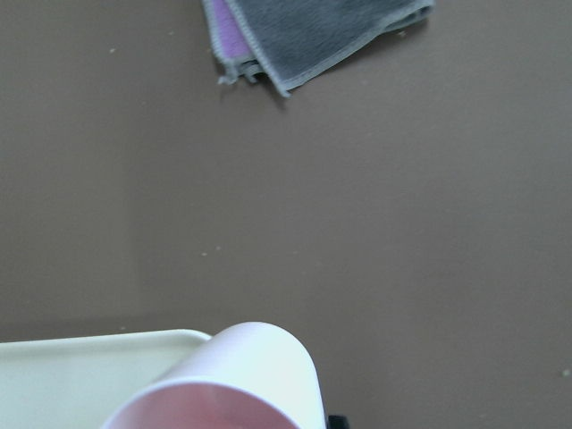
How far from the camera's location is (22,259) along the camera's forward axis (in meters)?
0.267

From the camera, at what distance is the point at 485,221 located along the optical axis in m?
0.231

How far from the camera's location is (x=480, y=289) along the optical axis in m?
0.227

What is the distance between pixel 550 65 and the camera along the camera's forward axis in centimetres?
23.6

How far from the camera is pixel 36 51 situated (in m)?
0.283

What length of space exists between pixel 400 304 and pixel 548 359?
0.265 ft

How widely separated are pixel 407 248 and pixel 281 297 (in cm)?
7.8

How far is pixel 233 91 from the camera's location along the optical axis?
0.853 feet

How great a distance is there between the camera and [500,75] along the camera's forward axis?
0.784 ft

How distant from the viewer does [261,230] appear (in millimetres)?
248

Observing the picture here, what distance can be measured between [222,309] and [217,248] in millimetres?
36

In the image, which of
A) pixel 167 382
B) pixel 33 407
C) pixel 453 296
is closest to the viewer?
pixel 167 382

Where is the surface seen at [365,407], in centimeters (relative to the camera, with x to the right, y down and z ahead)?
(4.4, 10.7, 22.8)

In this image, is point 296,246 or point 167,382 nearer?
point 167,382

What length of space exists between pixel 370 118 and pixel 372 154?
22mm

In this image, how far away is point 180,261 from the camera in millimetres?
252

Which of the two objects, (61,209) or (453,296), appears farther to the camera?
(61,209)

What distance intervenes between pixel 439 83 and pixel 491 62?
0.104 feet

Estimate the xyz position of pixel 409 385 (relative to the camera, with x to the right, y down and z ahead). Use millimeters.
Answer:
(67, 95, 227)

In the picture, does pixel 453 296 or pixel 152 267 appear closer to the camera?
pixel 453 296

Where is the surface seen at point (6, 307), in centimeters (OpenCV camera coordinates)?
(-18.0, 6.1, 26.4)

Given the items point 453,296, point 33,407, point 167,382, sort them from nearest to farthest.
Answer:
point 167,382, point 453,296, point 33,407

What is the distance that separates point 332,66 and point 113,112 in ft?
0.473
